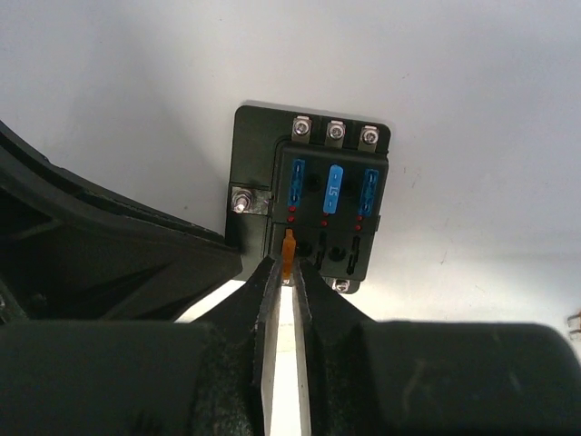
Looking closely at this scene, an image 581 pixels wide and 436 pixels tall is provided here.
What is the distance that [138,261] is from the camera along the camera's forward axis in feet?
0.408

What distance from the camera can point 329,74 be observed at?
0.515 feet

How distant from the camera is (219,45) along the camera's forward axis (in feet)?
0.509

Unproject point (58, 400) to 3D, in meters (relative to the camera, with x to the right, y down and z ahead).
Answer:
(-0.019, 0.015, 0.029)

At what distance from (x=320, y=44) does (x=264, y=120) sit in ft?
0.132

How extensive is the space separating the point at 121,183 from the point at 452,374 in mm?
179

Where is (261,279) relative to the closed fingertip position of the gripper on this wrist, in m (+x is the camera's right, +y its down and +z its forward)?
(-0.004, 0.000, -0.038)

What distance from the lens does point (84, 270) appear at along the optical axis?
110 mm

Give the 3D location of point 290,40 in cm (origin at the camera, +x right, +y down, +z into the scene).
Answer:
(-0.1, -7.8, 15.4)

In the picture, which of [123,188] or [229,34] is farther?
[123,188]

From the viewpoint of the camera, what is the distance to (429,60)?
0.505 feet

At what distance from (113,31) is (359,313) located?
0.518 ft

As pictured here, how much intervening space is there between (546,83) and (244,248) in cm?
15.6

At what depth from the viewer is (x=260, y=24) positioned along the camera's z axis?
0.152 meters

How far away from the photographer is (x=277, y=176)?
0.524ft

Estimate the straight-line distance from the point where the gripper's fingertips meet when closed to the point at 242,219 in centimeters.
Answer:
3.6

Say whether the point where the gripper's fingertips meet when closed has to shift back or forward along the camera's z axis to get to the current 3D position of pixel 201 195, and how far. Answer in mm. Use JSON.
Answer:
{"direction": "forward", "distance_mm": 28}

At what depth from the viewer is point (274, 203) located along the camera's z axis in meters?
0.162

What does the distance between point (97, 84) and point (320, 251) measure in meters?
0.128

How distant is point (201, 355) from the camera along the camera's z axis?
0.125 feet

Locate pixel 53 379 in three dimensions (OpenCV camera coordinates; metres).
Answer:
(-0.021, 0.014, 0.030)

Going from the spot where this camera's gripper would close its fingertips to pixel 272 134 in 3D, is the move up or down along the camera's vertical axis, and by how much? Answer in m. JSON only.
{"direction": "up", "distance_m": 0.057}
